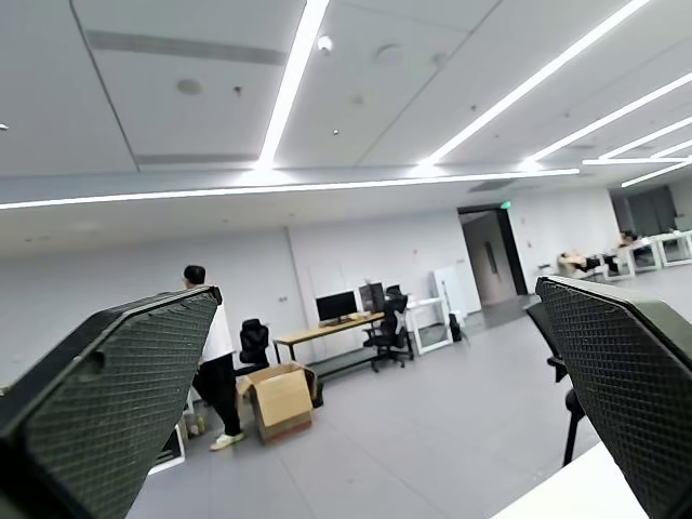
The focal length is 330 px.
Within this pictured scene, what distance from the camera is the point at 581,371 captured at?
8.0 cm

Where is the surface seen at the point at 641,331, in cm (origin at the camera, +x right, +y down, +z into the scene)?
(5.2, 1.0, 6.0)

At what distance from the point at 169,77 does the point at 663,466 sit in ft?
7.772

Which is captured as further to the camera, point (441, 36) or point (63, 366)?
point (441, 36)

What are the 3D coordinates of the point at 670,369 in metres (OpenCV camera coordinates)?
(0.053, 0.016, 0.055)

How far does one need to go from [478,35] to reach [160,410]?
8.112ft

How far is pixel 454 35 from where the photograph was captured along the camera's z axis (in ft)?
6.220

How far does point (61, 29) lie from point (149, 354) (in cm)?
217.6

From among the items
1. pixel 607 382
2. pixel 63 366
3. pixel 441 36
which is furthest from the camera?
pixel 441 36

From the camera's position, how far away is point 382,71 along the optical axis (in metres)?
2.073

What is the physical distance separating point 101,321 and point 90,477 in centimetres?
2.6

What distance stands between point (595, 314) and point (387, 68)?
2.387 meters

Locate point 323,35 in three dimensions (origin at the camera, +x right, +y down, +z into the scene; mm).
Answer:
(-197, -1280, 1735)

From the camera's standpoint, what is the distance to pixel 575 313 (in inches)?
3.15

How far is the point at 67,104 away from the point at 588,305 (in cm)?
265.5

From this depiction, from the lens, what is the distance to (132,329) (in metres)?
0.063

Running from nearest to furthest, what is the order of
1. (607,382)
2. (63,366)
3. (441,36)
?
1. (63,366)
2. (607,382)
3. (441,36)

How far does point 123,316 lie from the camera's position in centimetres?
6.2

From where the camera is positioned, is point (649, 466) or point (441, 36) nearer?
point (649, 466)

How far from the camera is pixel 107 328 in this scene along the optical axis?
5.9 centimetres

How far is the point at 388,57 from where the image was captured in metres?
1.970

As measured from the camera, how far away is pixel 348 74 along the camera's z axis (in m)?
2.040
